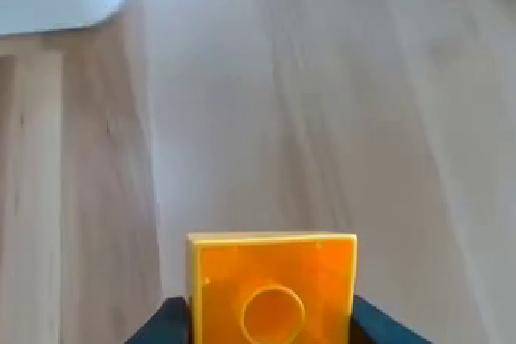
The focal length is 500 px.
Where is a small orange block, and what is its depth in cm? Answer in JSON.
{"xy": [270, 277], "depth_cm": 9.4}
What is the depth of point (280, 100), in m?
0.246
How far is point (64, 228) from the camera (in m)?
0.222
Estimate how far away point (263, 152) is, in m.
0.236
